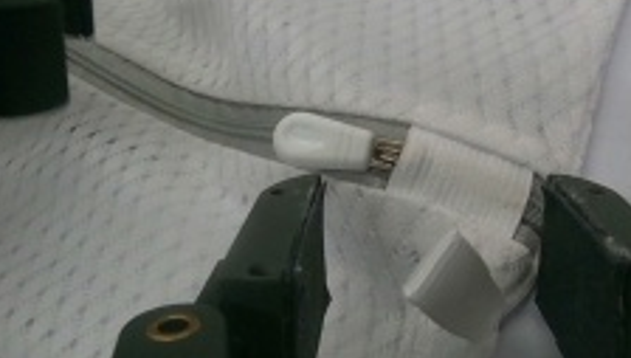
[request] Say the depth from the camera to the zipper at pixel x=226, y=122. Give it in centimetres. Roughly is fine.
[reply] 16 centimetres.
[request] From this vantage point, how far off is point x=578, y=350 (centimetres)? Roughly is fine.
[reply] 8 centimetres.
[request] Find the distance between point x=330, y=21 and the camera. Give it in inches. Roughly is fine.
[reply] 7 inches.
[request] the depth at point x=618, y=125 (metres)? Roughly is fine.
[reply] 0.12 metres.
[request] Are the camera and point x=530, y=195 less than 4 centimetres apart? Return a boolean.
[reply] False
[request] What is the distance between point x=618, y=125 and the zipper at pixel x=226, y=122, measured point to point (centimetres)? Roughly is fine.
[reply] 9 centimetres.
